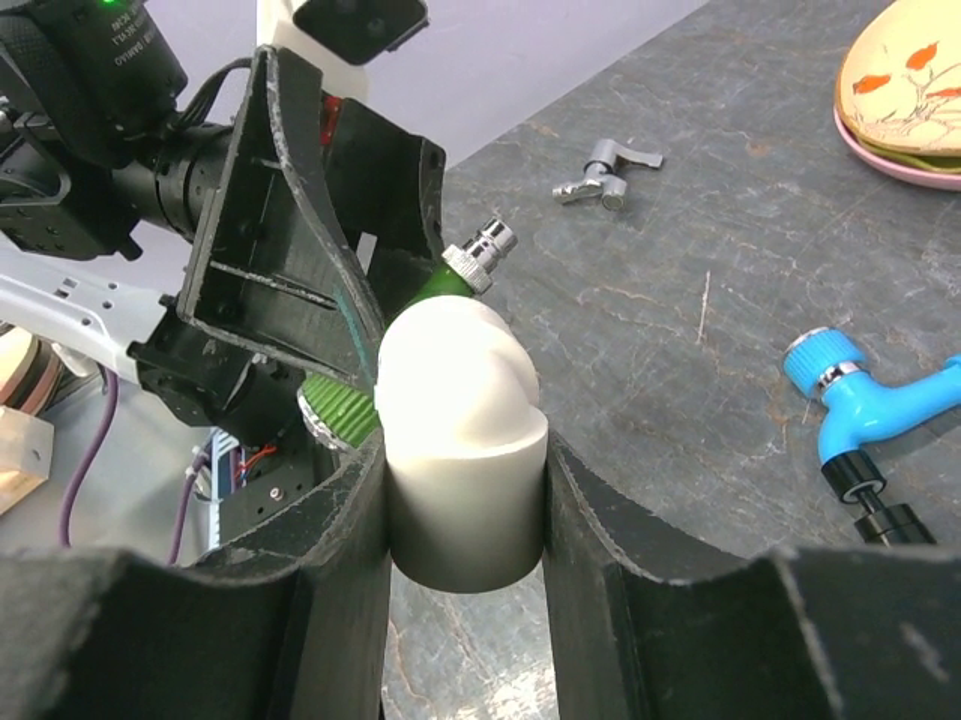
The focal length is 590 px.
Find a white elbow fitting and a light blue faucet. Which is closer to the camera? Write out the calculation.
White elbow fitting: pixel (461, 420), depth ~ 11.2 cm
Light blue faucet: pixel (868, 411), depth ~ 30.3 cm
Compare the depths: 11.2 < 30.3
Closer: white elbow fitting
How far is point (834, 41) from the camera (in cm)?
52.5
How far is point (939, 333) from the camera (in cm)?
33.8
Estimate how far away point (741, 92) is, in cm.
54.1
